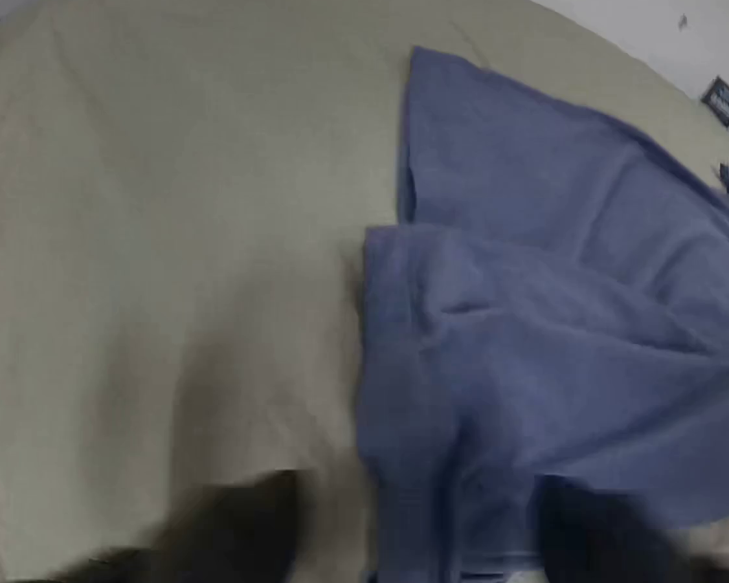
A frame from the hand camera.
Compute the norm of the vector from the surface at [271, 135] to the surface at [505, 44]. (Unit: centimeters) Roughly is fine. Just about 33 cm.
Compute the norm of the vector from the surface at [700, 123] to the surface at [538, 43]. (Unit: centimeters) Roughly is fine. Just about 48 cm.
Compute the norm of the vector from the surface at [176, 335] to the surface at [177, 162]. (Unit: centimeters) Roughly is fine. Just about 9 cm.
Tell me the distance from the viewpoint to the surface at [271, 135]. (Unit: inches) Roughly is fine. 7 in from the camera.
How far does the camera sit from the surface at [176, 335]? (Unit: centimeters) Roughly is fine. 13 cm, roughly.
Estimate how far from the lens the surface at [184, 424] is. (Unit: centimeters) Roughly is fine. Roughly 11 cm from the viewpoint.
